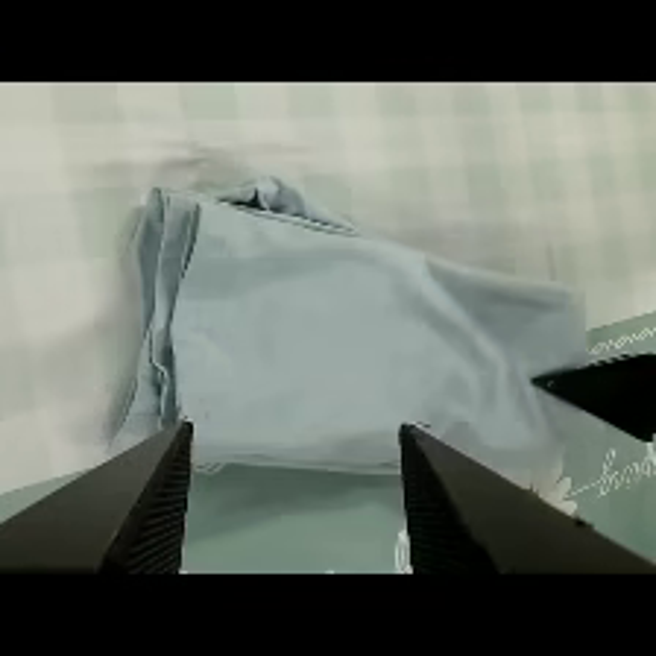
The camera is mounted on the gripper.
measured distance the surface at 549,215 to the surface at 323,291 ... 24.6 centimeters
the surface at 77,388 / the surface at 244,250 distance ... 13.5 centimeters
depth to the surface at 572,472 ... 60.3 centimeters
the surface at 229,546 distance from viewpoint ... 43.1 centimeters
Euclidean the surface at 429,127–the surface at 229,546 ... 34.0 centimeters
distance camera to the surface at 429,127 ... 53.9 centimeters
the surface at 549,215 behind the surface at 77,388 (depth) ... 21.7 centimeters
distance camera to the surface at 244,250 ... 45.0 centimeters
